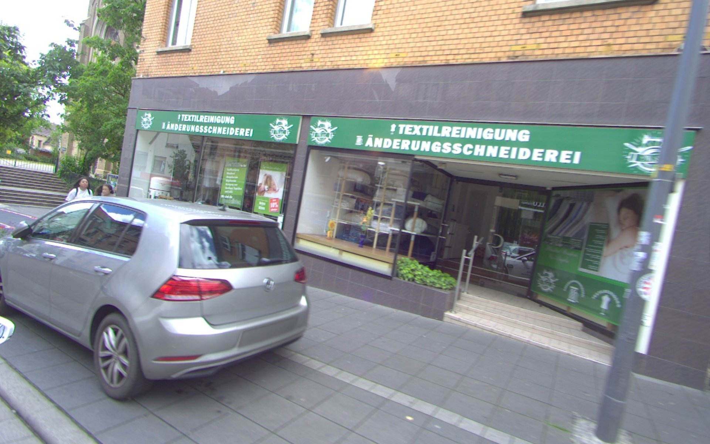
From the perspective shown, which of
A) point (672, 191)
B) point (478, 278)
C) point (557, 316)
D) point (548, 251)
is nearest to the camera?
point (672, 191)

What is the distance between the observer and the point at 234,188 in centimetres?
927

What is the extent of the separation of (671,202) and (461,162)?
10.6ft

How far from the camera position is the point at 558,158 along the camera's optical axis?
5040 millimetres

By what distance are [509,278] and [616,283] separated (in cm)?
300

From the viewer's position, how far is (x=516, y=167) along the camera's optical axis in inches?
212

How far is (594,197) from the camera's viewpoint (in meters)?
5.98

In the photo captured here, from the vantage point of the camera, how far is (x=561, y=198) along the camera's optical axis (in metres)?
6.77

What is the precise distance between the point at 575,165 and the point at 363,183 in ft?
14.5

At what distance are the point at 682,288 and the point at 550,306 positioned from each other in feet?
7.47

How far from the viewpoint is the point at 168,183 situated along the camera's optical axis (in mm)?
11137

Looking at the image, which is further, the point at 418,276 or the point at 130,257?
the point at 418,276

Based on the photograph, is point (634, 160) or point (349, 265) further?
point (349, 265)

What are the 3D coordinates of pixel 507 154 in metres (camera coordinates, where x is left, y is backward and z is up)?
(-2.23, -5.41, 1.11)

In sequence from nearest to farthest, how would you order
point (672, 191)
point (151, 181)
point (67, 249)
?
1. point (672, 191)
2. point (67, 249)
3. point (151, 181)

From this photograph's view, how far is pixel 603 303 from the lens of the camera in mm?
5500

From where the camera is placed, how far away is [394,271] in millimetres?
6336

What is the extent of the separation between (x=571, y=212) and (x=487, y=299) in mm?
2127

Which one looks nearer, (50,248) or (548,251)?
(50,248)

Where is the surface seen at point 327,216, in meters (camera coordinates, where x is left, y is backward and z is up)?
(0.66, -8.33, 0.35)

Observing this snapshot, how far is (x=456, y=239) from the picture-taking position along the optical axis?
9.68 m

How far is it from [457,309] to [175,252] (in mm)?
4698

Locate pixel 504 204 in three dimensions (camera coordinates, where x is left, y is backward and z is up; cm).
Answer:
(-477, -1174, 85)
